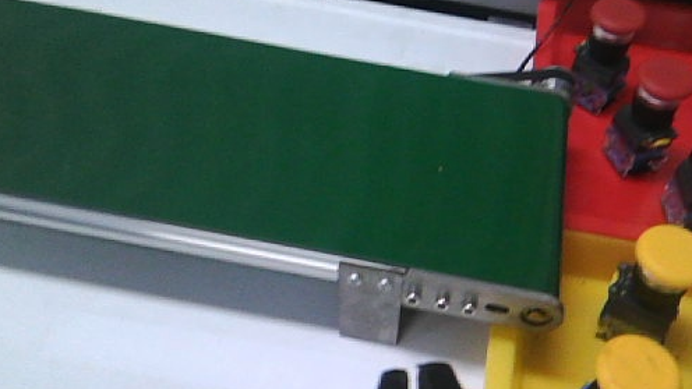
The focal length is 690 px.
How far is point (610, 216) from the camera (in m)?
0.462
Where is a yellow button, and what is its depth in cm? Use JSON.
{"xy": [636, 374], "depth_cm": 30.8}
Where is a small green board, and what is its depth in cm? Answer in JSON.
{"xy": [138, 120], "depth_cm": 38.7}
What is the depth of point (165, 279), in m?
0.407
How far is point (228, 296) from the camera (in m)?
0.403
